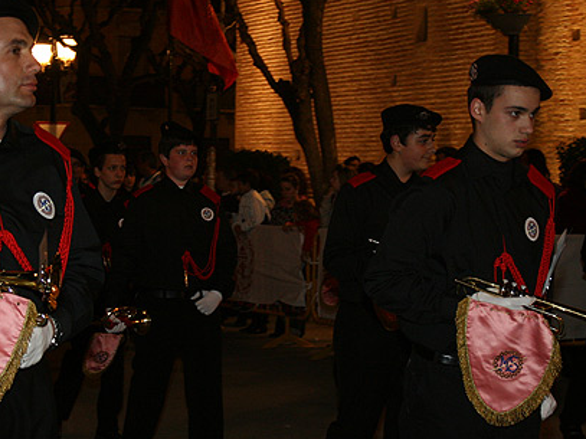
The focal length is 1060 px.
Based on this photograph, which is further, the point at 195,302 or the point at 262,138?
the point at 262,138

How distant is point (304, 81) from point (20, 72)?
17398 mm

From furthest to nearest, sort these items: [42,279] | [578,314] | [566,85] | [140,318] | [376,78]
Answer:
[376,78]
[566,85]
[140,318]
[578,314]
[42,279]

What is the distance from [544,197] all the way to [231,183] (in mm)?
12466

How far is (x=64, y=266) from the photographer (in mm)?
3701

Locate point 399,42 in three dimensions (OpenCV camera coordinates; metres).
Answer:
(2.33, -3.88, 23.34)

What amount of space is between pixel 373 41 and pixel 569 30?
20.0 feet

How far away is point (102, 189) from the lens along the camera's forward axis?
352 inches

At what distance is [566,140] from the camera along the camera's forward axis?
19.0 meters

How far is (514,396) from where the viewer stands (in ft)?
13.0

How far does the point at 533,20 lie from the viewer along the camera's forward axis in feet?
65.2

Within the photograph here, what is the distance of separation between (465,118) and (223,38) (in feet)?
23.8

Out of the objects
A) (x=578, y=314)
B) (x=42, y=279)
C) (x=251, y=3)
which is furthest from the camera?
(x=251, y=3)

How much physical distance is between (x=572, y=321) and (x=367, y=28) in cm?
1420

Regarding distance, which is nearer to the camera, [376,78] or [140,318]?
[140,318]

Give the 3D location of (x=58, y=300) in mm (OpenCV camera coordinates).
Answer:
(-791, 272, 3553)

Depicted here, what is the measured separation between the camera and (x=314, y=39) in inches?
800

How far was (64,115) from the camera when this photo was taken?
46351 millimetres

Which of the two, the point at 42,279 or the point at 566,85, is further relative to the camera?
the point at 566,85

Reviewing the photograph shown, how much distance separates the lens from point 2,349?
3.22 metres

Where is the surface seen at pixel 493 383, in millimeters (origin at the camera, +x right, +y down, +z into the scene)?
(734, 603, 3918)

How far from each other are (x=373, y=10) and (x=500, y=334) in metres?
20.9

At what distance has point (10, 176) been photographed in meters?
3.56
